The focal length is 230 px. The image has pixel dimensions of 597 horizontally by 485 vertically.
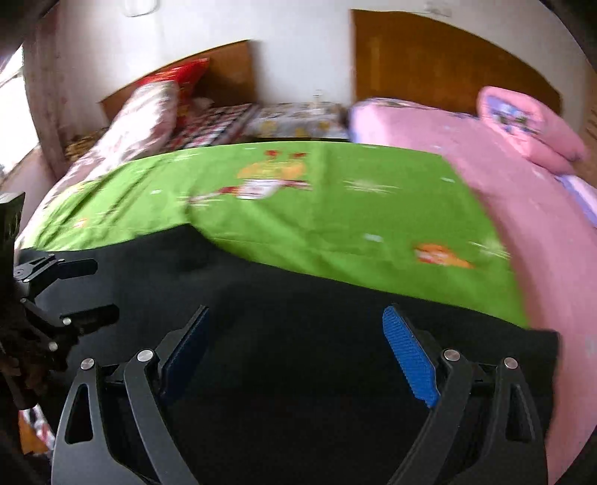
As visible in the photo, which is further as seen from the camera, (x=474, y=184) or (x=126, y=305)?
(x=474, y=184)

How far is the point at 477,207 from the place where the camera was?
10.25 inches

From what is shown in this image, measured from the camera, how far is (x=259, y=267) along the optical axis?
192 mm

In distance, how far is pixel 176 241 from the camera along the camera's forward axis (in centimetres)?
20.5

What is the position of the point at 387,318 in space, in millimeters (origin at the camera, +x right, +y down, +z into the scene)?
(44, 36, 107)

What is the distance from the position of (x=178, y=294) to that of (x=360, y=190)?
246 millimetres

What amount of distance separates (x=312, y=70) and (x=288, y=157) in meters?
1.245

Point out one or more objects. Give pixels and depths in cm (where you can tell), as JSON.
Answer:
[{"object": "rolled floral quilt", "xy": [138, 116], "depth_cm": 94.1}, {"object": "pink bedspread", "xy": [522, 209]}, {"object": "folded pink quilt", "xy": [530, 123]}]

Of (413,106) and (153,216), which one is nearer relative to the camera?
(153,216)

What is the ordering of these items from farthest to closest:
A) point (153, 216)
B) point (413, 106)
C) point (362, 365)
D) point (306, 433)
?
point (413, 106) > point (153, 216) > point (362, 365) > point (306, 433)

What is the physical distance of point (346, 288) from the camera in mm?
172

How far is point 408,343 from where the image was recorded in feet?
0.266

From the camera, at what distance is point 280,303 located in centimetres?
16.3

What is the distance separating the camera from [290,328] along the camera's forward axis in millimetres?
150

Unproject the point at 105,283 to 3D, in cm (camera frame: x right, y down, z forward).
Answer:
(-21.3, 3.9, 18.1)

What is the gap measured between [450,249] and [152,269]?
310 mm

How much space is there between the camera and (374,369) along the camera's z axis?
0.419ft

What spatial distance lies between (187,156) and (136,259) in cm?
29.4
